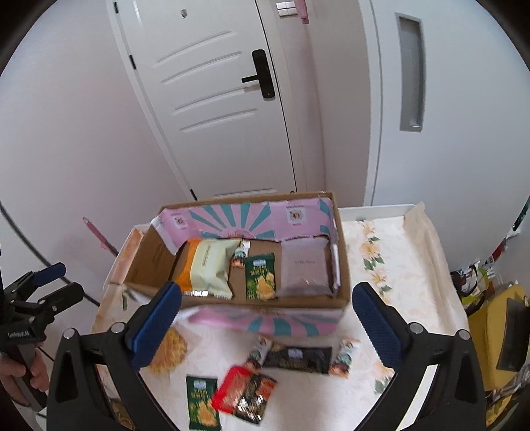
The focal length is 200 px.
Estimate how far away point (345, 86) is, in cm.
32.2
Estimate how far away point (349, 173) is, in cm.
47.4
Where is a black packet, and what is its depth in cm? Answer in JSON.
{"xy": [310, 359], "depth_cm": 21.8}
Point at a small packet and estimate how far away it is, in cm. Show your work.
Pixel: (260, 284)
Opposite edges: (245, 277), (274, 276)
Span in pixels = √((274 - 245)² + (277 - 276)²) = 29 px
True span ≈ 4.8 cm
Distance from the camera = focal length × true span / span in pixels = 200 × 4.8 / 29 = 33.1 cm
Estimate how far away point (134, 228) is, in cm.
44.3
